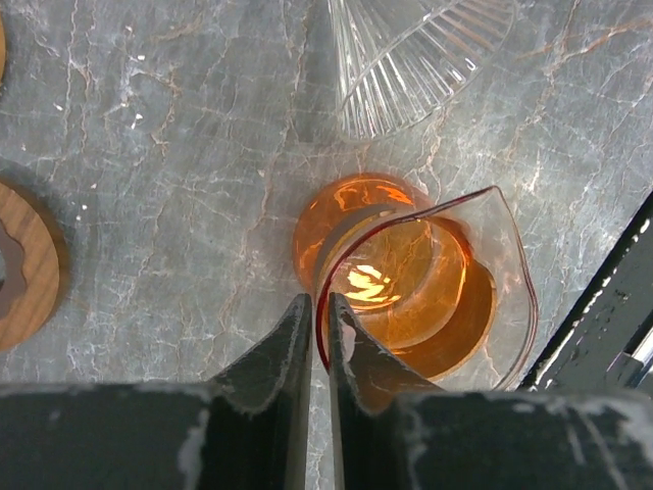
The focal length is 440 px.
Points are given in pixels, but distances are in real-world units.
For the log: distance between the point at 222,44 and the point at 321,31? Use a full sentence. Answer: The distance of the point at 222,44 from the point at 321,31 is about 0.055m.
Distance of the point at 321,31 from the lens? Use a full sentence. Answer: The point at 321,31 has a depth from the camera of 0.244m.
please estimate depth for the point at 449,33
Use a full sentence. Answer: Relative to the camera, the point at 449,33 sits at a depth of 0.248m.
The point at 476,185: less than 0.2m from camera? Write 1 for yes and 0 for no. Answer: 0
